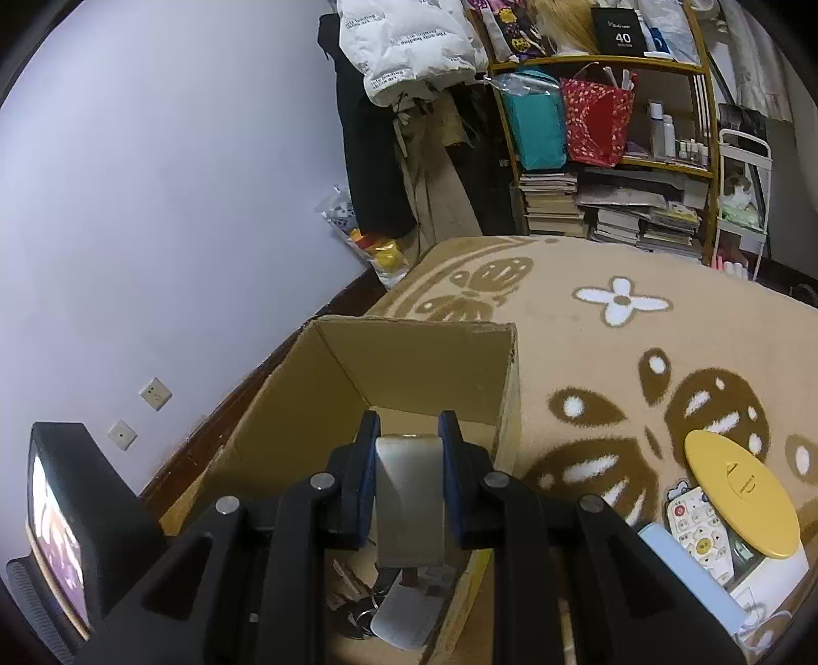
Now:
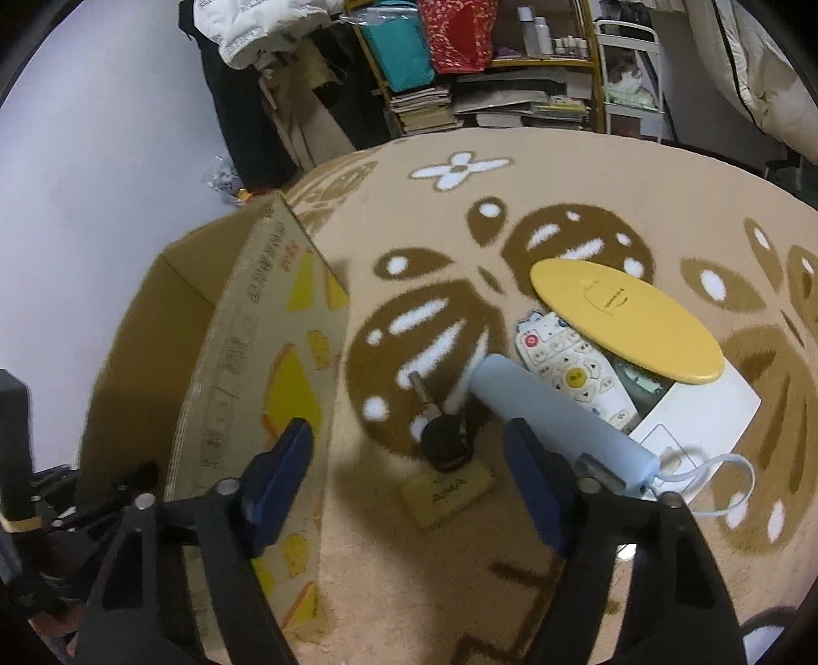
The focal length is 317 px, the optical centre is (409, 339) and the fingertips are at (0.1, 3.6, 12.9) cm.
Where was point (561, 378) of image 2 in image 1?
[693, 546]
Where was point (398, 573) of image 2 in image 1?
out of view
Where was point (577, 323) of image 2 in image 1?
[717, 502]
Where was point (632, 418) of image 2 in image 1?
[730, 579]
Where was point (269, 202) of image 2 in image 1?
[511, 340]
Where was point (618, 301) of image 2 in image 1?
[749, 487]
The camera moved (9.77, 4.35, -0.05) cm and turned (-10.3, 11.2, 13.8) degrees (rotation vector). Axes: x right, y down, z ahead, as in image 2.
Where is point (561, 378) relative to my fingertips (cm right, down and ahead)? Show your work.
Match in image 1: (693, 546)
Lens distortion: too large to triangulate
Depth by eye ≈ 15.7 cm
Right of the camera ≈ 8.3 cm
Down from the camera ≈ 2.1 cm
From the fingertips = (right, down, depth) - fingertips = (8.3, 2.1, 15.7) - (0.1, 3.6, 12.9) = (8.2, -1.5, 2.8) cm
Between the fingers? no
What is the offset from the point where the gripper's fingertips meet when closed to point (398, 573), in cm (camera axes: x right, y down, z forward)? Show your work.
Match in image 1: out of view, so can't triangulate
Depth by eye ≈ 13.9 cm
Right of the camera ≈ -0.6 cm
Down from the camera ≈ 12.9 cm
From the fingertips = (right, down, depth) - fingertips = (-0.6, 12.9, 13.9) - (0.1, 3.6, 12.9) = (-0.7, 9.3, 1.0) cm
Between the fingers? no
